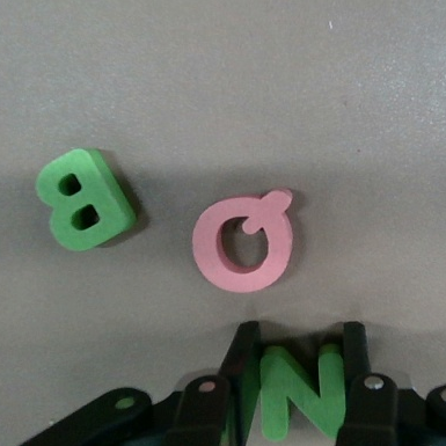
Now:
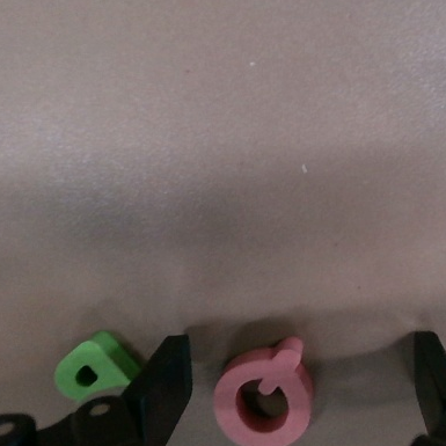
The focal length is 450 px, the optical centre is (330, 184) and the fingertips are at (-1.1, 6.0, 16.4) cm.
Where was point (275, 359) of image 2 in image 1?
[265, 198]
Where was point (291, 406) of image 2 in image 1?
[270, 249]
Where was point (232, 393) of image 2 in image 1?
[214, 227]
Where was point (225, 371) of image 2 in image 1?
[210, 205]
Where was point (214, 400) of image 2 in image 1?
[194, 232]
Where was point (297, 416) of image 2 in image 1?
[274, 260]
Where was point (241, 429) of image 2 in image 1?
[216, 265]
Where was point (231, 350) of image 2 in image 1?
[217, 195]
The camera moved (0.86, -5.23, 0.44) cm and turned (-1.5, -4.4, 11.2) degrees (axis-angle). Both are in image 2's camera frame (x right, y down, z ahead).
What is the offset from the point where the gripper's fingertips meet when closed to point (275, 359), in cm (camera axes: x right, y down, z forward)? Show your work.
Match in image 1: (265, 198)
Lens distortion: small
Corrected for the turn = (265, 198) rotated by (1.5, 4.4, -11.2) degrees = (303, 195)
Disparity in y = 195 - 359 = -164 px
Pixels from centre = 195 - 184 = 11 px
Depth = (focal length × move down - pixels from centre × move ahead) / disparity = (450 × (-5.23) - 11 × 0.44) / (-164) = (-2353.5 - 4.84) / (-164) = -2358.34 / (-164) = 14.4 cm
Right of the camera = (x - centre x) × depth / focal length = (275 - 330) × 14.4 / 450 = -1.8 cm
Down from the camera = (y - centre y) × depth / focal length = (359 - 184) × 14.4 / 450 = 5.6 cm
From the fingertips = (right, down, depth) - fingertips = (-1.8, 5.6, 14.4) - (-1.1, 6.0, 16.4) = (-0.7, -0.4, -2.0) cm
Between the fingers? yes
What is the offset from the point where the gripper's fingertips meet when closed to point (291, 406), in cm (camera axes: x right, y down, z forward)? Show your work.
Match in image 1: (270, 249)
Lens distortion: small
Corrected for the turn = (270, 249) rotated by (1.5, 4.4, -11.2) degrees = (317, 244)
Disparity in y = 244 - 406 = -162 px
Pixels from centre = 244 - 184 = 60 px
Depth = (focal length × move down - pixels from centre × move ahead) / disparity = (450 × (-5.23) - 60 × 0.44) / (-162) = (-2353.5 - 26.4) / (-162) = -2379.9 / (-162) = 14.7 cm
Right of the camera = (x - centre x) × depth / focal length = (291 - 330) × 14.7 / 450 = -1.3 cm
Down from the camera = (y - centre y) × depth / focal length = (406 - 184) × 14.7 / 450 = 7.3 cm
From the fingertips = (right, down, depth) - fingertips = (-1.3, 7.3, 14.7) - (-1.1, 6.0, 16.4) = (-0.2, 1.3, -1.7) cm
Between the fingers? maybe
